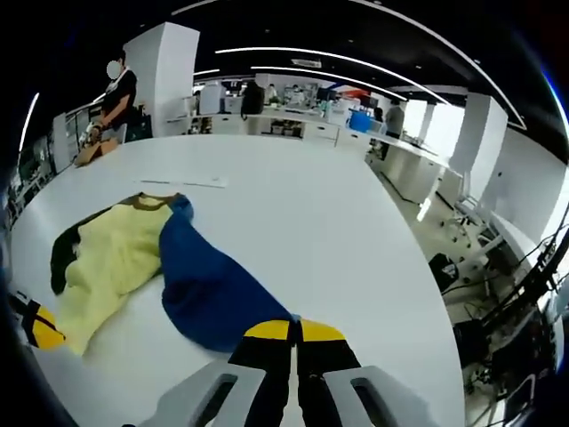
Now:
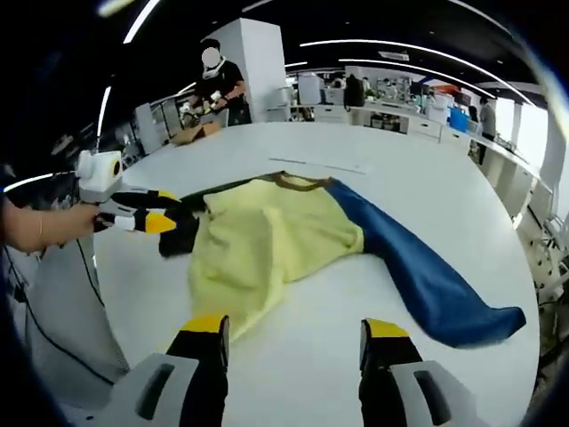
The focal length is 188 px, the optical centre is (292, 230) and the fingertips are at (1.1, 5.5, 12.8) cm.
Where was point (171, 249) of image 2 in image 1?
[57, 283]
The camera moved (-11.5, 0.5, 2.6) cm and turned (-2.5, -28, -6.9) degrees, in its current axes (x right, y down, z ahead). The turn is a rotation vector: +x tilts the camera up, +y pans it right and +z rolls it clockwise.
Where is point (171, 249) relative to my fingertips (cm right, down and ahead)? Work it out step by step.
In image 1: (57, 283)
Lens distortion: too large to triangulate
Estimated depth ≈ 27.4 cm
Right of the camera ≈ -20.7 cm
Down from the camera ≈ 3.3 cm
From the fingertips = (right, down, depth) - fingertips = (-20.7, 3.3, 27.4) - (1.1, 5.5, 12.8) = (-21.8, -2.2, 14.6) cm
Between the fingers? no
